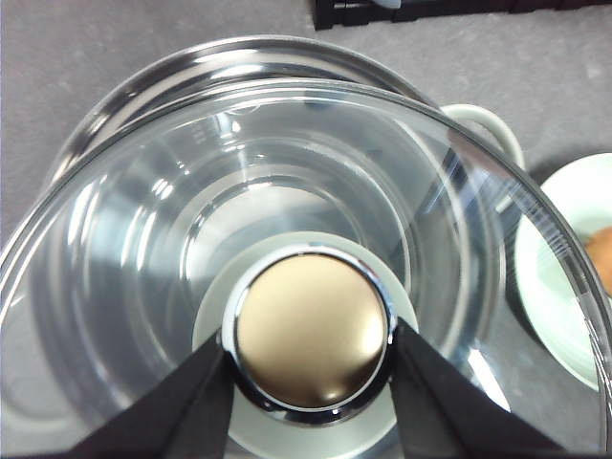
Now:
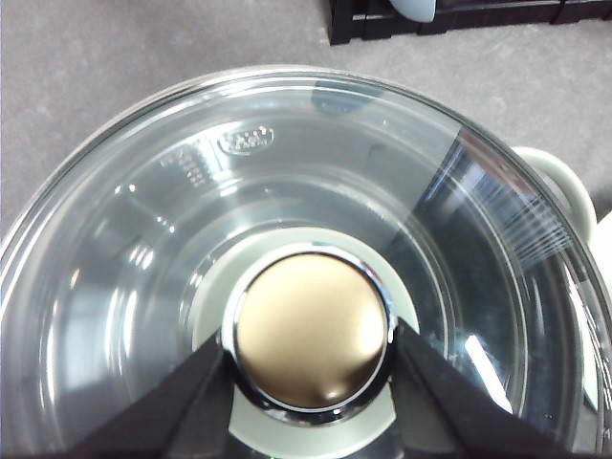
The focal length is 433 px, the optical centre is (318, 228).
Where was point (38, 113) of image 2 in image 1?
[60, 87]
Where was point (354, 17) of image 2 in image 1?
[335, 5]
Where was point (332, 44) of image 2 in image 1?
[317, 29]
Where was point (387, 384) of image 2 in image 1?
moved
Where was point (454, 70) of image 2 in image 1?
[424, 52]
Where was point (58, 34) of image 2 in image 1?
[77, 20]
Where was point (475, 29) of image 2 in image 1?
[443, 17]
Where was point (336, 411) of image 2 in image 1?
moved
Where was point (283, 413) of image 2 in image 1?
moved
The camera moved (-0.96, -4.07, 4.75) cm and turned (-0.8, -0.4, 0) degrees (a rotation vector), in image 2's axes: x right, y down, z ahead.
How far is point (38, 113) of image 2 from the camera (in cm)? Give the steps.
Match in image 1: (60, 87)
Lens distortion: small
With the camera's turn undone = (60, 87) rotated by (0.8, 0.4, 0) degrees = (63, 81)
Parallax in y = 81 − 113 = -32 px
Pixels from centre = 81 − 228 = -147 px
Depth = (focal length × move down − pixels from centre × move ahead) ÷ parallax = (433 × (-4.07) − (-147) × 4.75) ÷ (-32) = (-1762.31 − (-698.25)) ÷ (-32) = -1064.06 ÷ (-32) = 33.3 cm
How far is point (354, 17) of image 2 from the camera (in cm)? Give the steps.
Match in image 1: (335, 5)
Lens distortion: small
With the camera's turn undone = (335, 5) rotated by (0.8, 0.4, 0) degrees = (338, -3)
Parallax in y = -3 − 17 = -20 px
Pixels from centre = -3 − 228 = -231 px
Depth = (focal length × move down − pixels from centre × move ahead) ÷ parallax = (433 × (-4.07) − (-231) × 4.75) ÷ (-20) = (-1762.31 − (-1097.25)) ÷ (-20) = -665.06 ÷ (-20) = 33.3 cm
